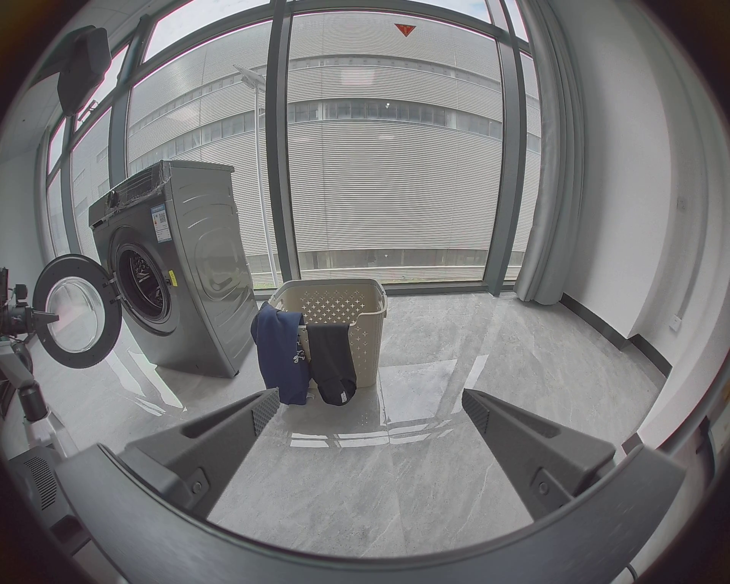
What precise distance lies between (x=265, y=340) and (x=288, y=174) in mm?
1015

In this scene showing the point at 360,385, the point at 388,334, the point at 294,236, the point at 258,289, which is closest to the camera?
the point at 360,385

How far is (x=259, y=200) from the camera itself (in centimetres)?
108.9

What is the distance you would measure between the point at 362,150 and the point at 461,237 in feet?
2.978

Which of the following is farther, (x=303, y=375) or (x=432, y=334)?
(x=432, y=334)

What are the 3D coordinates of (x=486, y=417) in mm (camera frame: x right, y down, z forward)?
(59, 62, 77)

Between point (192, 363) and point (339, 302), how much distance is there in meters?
0.714

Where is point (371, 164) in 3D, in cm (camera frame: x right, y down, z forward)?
(3.6, -77.3, 107.5)

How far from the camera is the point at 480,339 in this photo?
95.1 cm

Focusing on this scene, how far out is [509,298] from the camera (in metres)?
1.351

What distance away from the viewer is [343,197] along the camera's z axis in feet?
3.796

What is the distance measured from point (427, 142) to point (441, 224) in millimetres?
557

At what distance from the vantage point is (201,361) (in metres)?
0.645

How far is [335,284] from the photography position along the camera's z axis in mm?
769

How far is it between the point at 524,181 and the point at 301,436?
6.373 feet

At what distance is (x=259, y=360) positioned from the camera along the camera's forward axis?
0.534 m

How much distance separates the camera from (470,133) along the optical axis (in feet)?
3.267

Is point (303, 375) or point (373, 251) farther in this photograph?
point (373, 251)

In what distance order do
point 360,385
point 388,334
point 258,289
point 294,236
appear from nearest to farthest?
point 360,385, point 388,334, point 294,236, point 258,289

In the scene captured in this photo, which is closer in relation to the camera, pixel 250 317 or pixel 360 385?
pixel 360 385

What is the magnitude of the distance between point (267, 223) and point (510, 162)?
169.0 centimetres

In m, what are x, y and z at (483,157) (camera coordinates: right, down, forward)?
(0.814, -0.923, 1.073)

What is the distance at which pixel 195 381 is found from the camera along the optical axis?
2.189 ft
